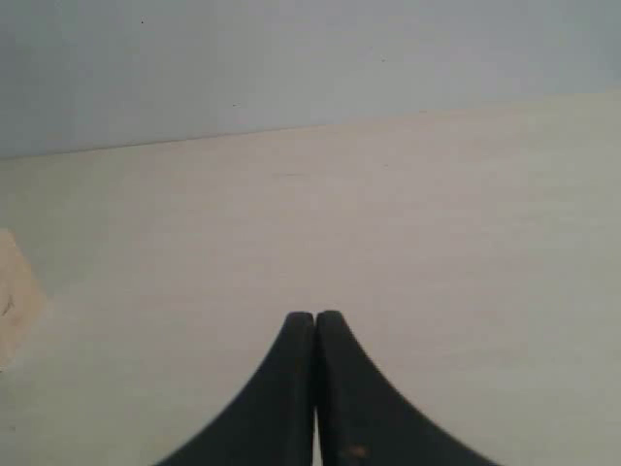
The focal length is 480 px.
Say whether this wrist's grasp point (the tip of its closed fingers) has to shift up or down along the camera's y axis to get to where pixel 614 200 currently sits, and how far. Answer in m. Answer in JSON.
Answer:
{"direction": "up", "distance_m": 0.046}

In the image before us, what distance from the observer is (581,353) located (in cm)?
33.2

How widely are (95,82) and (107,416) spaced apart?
48.5 cm

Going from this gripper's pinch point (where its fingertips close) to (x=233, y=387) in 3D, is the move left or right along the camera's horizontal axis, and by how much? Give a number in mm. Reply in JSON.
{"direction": "left", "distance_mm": 55}

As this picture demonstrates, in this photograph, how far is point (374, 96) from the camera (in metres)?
0.676

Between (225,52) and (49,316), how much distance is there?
392 millimetres

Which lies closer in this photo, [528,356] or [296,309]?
[528,356]

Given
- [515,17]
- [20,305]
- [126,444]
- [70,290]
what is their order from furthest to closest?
[515,17]
[70,290]
[20,305]
[126,444]

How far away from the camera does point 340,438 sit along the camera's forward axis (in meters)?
0.068

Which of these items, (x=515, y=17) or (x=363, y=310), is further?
(x=515, y=17)

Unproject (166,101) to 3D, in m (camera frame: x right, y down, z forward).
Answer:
(-0.202, -0.158, 0.678)

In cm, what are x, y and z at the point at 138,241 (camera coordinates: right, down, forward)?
(-18.0, 2.9, 50.6)

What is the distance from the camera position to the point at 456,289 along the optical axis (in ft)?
1.299

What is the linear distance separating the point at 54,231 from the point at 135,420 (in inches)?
11.73

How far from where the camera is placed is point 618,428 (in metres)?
0.285

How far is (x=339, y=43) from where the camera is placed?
0.635 metres

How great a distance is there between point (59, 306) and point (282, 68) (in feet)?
1.323

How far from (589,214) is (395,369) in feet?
0.872

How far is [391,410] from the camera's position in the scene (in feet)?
0.245

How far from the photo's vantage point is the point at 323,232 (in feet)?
1.589

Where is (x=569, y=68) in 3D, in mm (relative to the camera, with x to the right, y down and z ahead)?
(354, -198, 658)

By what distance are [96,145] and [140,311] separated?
0.392m

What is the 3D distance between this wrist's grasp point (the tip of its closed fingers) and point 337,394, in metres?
0.040

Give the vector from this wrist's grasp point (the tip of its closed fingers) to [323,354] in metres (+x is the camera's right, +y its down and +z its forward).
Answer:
(0.001, -0.006, -0.026)

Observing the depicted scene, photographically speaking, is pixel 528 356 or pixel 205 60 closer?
pixel 528 356

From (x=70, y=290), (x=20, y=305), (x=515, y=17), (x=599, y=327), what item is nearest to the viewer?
(x=599, y=327)

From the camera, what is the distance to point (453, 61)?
650 millimetres
